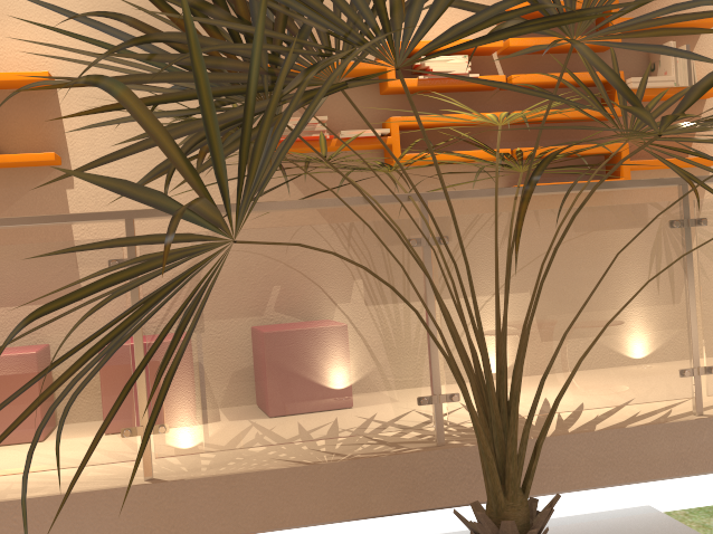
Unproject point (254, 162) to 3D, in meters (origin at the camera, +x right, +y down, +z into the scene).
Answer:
(-0.17, -0.17, 1.67)

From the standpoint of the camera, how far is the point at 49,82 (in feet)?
8.38

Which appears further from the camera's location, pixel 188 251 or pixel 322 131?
pixel 322 131

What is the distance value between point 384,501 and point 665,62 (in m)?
2.79

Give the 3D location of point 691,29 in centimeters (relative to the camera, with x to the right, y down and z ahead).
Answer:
(89, -63, 259)

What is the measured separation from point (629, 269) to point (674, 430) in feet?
2.01

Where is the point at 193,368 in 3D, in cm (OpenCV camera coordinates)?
(-54, 34, 334)

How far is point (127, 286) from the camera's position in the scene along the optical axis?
167 centimetres

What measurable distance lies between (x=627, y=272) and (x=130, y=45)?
2090mm

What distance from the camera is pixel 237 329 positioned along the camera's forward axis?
337 cm

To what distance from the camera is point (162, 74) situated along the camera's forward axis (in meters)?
2.33

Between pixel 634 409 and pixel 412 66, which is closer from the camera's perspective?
pixel 634 409

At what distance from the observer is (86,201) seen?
467 cm

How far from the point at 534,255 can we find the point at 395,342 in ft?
1.95

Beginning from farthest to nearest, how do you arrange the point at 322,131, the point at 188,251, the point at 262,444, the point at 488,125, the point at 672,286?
the point at 488,125 → the point at 322,131 → the point at 672,286 → the point at 262,444 → the point at 188,251

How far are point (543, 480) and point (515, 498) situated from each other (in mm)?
747

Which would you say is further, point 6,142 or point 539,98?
point 539,98

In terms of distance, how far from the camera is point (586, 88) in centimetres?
343

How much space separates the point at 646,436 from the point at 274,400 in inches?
53.4

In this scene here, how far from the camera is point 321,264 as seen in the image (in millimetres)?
3406

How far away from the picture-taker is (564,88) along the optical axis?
16.5ft

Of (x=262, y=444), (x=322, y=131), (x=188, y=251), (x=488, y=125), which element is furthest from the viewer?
(x=488, y=125)

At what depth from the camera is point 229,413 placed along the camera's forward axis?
336cm
